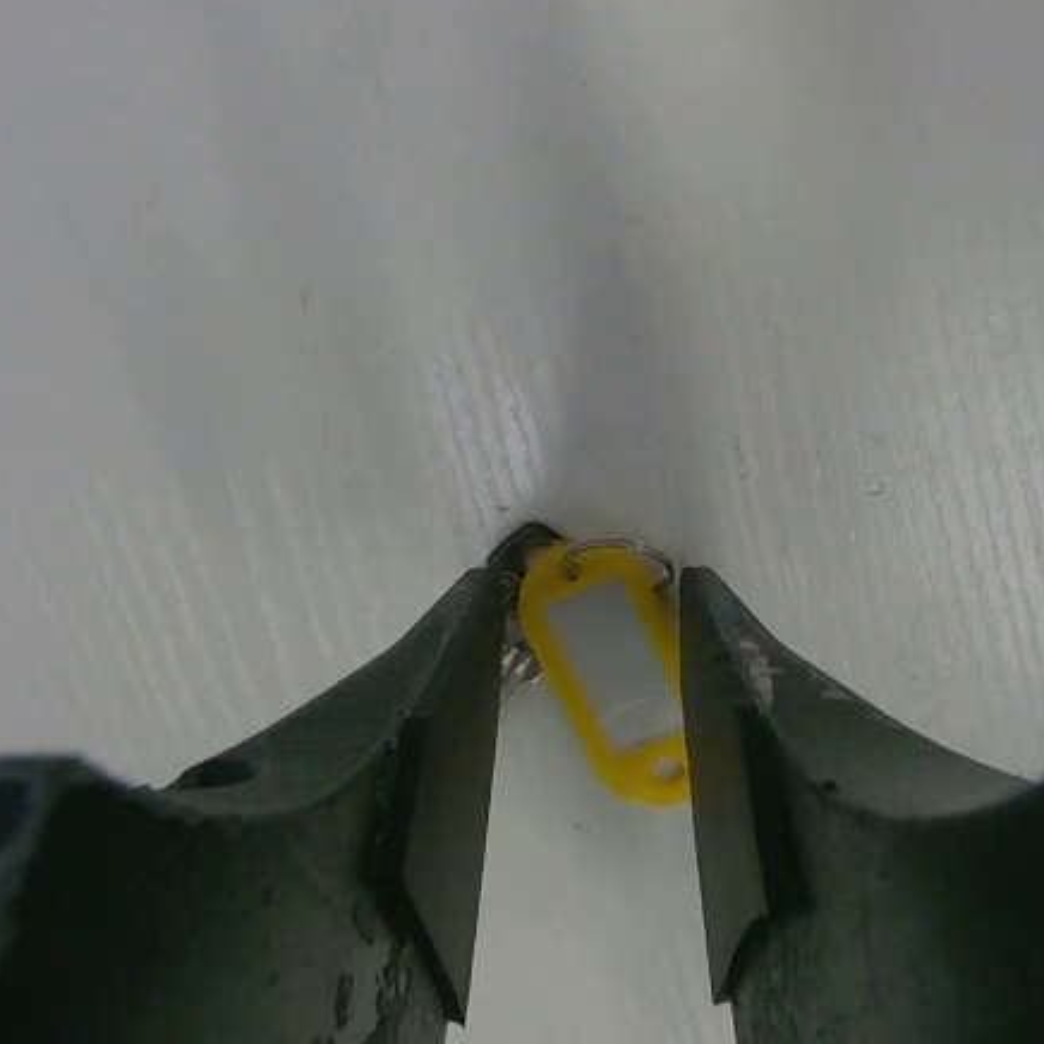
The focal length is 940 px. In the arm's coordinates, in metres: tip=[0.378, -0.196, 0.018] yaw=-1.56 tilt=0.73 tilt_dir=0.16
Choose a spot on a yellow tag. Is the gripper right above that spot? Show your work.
Yellow tag: pixel (599, 626)
Spot straight below the gripper: (586, 588)
Offset right in the image ≈ 0.002 m
Offset up in the image ≈ -0.007 m
Image right, in the arm's axes = (cos(yaw), sin(yaw)) = (cos(-1.56), sin(-1.56)) = (0.011, -1.000)
Image up, in the arm's axes = (-sin(yaw), cos(yaw)) = (1.000, 0.011)
Move = offset right × image right + offset up × image up = 0.002 × (0.011, -1.000) + (-0.007) × (1.000, 0.011) = (-0.007, -0.002) m
New position = tip + move = (0.378, -0.196) + (-0.007, -0.002) = (0.371, -0.198) m
Distance to move = √((-0.007)² + (-0.002)²) = 0.007 m
Lined up (within 0.02 m)? 0.007 < 0.02, so yes
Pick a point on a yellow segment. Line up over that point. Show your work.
Yellow segment: pixel (647, 774)
Spot straight below the gripper: (586, 588)
Offset right in the image ≈ 0.010 m
Offset up in the image ≈ -0.033 m
Image right, in the arm's axes = (cos(yaw), sin(yaw)) = (cos(-1.56), sin(-1.56)) = (0.011, -1.000)
Image up, in the arm's axes = (-sin(yaw), cos(yaw)) = (1.000, 0.011)
Move = offset right × image right + offset up × image up = 0.010 × (0.011, -1.000) + (-0.033) × (1.000, 0.011) = (-0.033, -0.010) m
New position = tip + move = (0.378, -0.196) + (-0.033, -0.010) = (0.345, -0.206) m
Distance to move = √((-0.033)² + (-0.010)²) = 0.034 m
Lined up before moving (within 0.02 m)? 0.034 ≥ 0.02, so no
